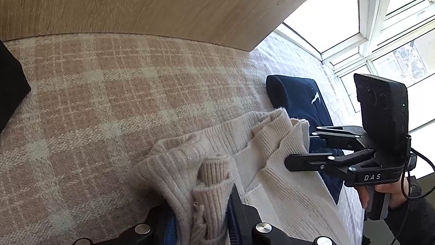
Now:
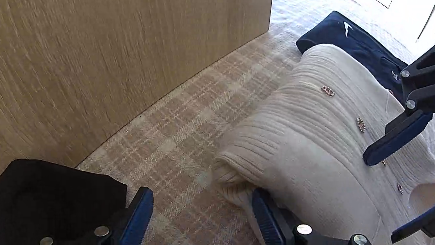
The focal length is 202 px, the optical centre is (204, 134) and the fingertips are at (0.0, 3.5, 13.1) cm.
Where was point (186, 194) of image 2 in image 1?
[82, 134]
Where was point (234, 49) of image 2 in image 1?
[212, 43]
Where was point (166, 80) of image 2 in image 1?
[138, 18]
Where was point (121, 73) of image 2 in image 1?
out of view
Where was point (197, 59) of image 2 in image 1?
[178, 23]
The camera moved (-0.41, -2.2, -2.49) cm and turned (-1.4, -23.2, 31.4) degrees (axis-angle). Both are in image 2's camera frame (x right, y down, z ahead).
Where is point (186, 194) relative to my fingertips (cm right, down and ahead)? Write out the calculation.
In image 1: (82, 134)
Lens distortion: too large to triangulate
Depth by eye ≈ 15.2 cm
Right of the camera ≈ -1.4 cm
Down from the camera ≈ 4.7 cm
From the fingertips = (right, down, depth) − fingertips = (-1.4, 4.7, 15.2) − (0.0, 3.5, 13.1) = (-1.4, 1.2, 2.1) cm
Is that point where the fingertips would close? no
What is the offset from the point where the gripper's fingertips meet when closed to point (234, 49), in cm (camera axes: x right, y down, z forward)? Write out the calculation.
In image 1: (212, 43)
Lens distortion: small
Corrected for the turn = (212, 43) rotated by (1.4, 23.2, -31.4) degrees = (240, 20)
Shift in y = 20 − 49 = -29 px
Pixels from centre = 20 − 134 = -114 px
Depth = (focal length × move down − pixels from centre × move ahead) ÷ shift = (202 × (-2.2) − (-114) × (-2.49)) ÷ (-29) = (-444.4 − 283.86) ÷ (-29) = -728.26 ÷ (-29) = 25.1 cm
Right of the camera ≈ 4.0 cm
Down from the camera ≈ -11.3 cm
From the fingertips = (right, down, depth) − fingertips = (4.0, -11.3, 25.1) − (0.0, 3.5, 13.1) = (4.0, -14.8, 12.0) cm
Is that point where the fingertips would close? no
